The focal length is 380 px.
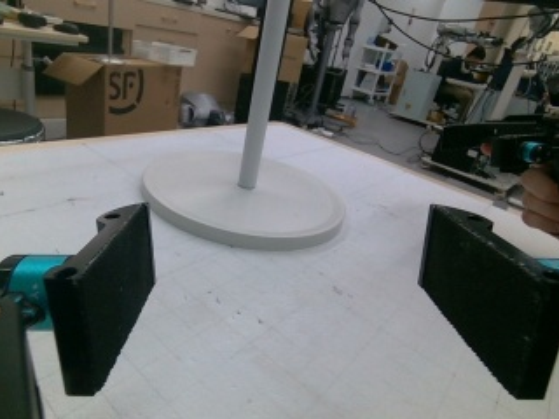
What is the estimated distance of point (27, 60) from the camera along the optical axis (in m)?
1.607

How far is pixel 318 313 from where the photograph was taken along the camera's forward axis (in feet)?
0.845

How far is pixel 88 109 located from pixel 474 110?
10.058 ft

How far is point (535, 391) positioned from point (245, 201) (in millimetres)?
302

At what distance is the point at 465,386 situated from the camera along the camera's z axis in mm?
230

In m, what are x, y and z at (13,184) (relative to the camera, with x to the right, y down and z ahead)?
(-0.236, -0.022, 0.317)

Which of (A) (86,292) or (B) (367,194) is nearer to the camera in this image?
(A) (86,292)

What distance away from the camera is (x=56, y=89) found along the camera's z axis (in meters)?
2.292

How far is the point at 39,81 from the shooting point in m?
2.189

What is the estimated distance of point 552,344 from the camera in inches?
2.73

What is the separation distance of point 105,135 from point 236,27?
2006mm

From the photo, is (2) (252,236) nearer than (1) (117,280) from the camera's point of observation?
No

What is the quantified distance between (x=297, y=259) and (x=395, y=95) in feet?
17.743

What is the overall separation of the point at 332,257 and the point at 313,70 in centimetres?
375.1

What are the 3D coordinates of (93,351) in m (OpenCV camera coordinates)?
(-0.034, 0.026, 0.066)

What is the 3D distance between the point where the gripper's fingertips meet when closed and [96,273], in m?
0.057

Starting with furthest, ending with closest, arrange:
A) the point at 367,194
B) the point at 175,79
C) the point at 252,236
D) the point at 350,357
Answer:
the point at 175,79
the point at 367,194
the point at 252,236
the point at 350,357

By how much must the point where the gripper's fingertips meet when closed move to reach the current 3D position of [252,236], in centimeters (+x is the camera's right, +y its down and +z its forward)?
(-2.4, 1.5, 19.3)

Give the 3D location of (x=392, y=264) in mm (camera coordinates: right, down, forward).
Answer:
(98, 48, 341)

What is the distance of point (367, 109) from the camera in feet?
17.057

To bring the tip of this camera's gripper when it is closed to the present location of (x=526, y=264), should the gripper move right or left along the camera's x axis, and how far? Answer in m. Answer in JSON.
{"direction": "right", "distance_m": 0.044}

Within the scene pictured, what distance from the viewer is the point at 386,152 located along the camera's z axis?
327.8 centimetres

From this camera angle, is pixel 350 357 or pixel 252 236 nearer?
pixel 350 357

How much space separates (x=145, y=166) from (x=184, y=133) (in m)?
0.154

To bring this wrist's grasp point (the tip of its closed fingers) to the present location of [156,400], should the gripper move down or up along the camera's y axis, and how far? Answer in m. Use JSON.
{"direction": "down", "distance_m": 0.082}

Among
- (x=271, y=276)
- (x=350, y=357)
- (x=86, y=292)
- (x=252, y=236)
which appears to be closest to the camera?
(x=86, y=292)

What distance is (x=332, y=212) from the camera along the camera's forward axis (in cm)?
38.7
